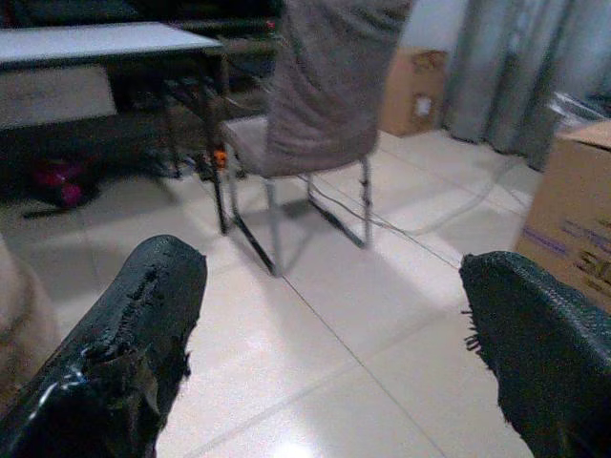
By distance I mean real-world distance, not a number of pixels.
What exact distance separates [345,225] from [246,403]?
765 millimetres

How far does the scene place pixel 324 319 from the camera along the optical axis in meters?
1.12

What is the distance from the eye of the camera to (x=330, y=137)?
1.07 meters

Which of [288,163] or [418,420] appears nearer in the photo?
[418,420]

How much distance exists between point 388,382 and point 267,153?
66.1 centimetres

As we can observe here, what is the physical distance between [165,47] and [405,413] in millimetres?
1135

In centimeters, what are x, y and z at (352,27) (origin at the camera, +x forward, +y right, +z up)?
(89.2, 10.6, 45.2)

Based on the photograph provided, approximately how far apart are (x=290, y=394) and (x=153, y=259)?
0.94 meters

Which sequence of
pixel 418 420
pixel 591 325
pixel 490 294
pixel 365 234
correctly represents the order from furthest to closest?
1. pixel 365 234
2. pixel 418 420
3. pixel 490 294
4. pixel 591 325

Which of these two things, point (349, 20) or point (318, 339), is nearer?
point (349, 20)

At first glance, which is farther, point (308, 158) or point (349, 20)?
point (308, 158)

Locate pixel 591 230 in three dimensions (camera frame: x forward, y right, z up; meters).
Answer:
(0.938, 0.682, -0.011)

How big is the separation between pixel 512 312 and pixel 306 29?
902mm

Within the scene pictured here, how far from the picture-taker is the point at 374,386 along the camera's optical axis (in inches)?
37.19

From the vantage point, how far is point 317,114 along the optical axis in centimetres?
100.8

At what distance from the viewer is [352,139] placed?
3.669 ft

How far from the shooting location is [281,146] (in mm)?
1045

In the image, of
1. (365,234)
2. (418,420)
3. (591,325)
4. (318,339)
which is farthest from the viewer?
(365,234)

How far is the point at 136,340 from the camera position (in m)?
0.06

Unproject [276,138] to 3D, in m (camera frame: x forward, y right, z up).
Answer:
(1.031, -0.079, 0.228)

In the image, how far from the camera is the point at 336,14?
86.2 cm

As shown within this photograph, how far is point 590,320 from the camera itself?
0.07 meters

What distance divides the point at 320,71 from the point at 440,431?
2.809ft
